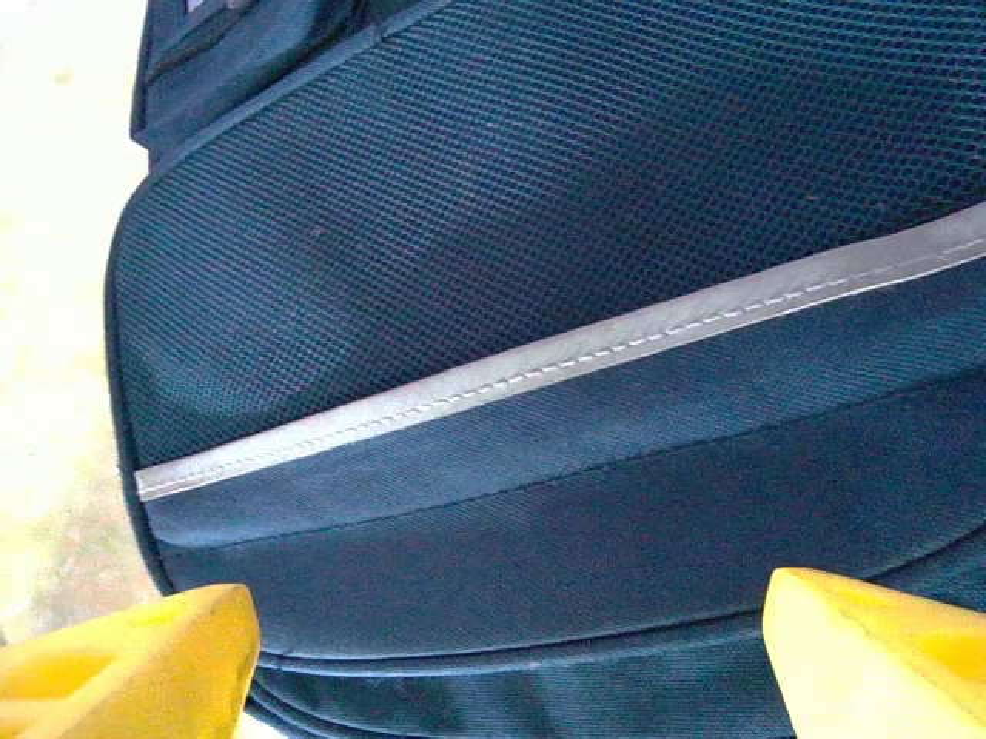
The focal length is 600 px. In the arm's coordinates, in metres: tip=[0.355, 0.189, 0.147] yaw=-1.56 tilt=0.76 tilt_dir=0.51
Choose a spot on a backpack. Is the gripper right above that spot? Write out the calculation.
Backpack: at (535, 322)
Going straight down, the gripper lands at: (586, 574)
Offset right in the image ≈ -0.006 m
Offset up in the image ≈ 0.054 m
Image right, in the arm's axes = (cos(yaw), sin(yaw)) = (cos(-1.56), sin(-1.56)) = (0.011, -1.000)
Image up, in the arm's axes = (-sin(yaw), cos(yaw)) = (1.000, 0.011)
Move = offset right × image right + offset up × image up = -0.006 × (0.011, -1.000) + 0.054 × (1.000, 0.011) = (0.054, 0.007) m
Target = tip + move = (0.355, 0.189) + (0.054, 0.007) = (0.409, 0.196) m
Distance to move = √(0.054² + 0.007²) = 0.054 m
Lined up (within 0.02 m)? 0.054 ≥ 0.02, so no
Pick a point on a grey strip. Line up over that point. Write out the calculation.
Grey strip: at (926, 250)
Going straight down, the gripper lands at: (586, 574)
Offset right in the image ≈ 0.068 m
Offset up in the image ≈ 0.057 m
Image right, in the arm's axes = (cos(yaw), sin(yaw)) = (cos(-1.56), sin(-1.56)) = (0.011, -1.000)
Image up, in the arm's axes = (-sin(yaw), cos(yaw)) = (1.000, 0.011)
Move = offset right × image right + offset up × image up = 0.068 × (0.011, -1.000) + 0.057 × (1.000, 0.011) = (0.058, -0.067) m
Target = tip + move = (0.355, 0.189) + (0.058, -0.067) = (0.413, 0.122) m
Distance to move = √(0.058² + (-0.067)²) = 0.089 m
Already lined up (within 0.02 m)? 0.089 ≥ 0.02, so no
